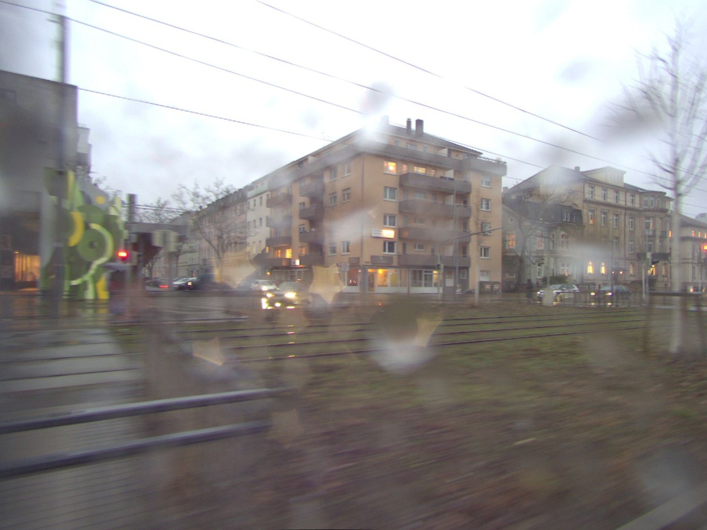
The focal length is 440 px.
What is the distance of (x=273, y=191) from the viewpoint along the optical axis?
208ft

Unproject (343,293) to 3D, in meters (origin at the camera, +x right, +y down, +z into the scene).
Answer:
(-1.15, 2.87, 44.55)

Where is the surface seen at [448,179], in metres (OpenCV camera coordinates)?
(10.53, -9.28, 49.58)

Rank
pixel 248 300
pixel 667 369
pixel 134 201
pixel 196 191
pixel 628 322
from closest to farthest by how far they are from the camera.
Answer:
pixel 667 369 < pixel 248 300 < pixel 628 322 < pixel 134 201 < pixel 196 191

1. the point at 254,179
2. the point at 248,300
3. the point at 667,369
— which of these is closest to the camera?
the point at 667,369

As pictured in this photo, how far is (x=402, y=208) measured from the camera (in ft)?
157

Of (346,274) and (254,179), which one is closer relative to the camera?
(346,274)

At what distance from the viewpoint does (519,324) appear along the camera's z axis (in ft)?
45.5

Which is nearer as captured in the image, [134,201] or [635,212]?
[134,201]

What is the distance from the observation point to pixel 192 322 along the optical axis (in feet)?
40.3

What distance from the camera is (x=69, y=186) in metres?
27.9

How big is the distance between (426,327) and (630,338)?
5.05 metres

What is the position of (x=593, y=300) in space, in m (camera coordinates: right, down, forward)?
(13.61, 1.97, 25.61)

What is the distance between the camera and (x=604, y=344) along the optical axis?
10164 mm

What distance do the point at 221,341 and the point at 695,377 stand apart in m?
8.28

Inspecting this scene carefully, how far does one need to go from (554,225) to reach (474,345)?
58189 mm

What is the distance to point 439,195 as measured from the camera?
50.9 metres

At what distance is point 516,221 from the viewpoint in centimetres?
5554

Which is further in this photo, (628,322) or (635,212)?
(635,212)

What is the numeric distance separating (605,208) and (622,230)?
245 inches

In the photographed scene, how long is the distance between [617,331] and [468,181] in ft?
133

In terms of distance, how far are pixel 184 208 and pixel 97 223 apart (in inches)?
449

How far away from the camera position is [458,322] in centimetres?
1464
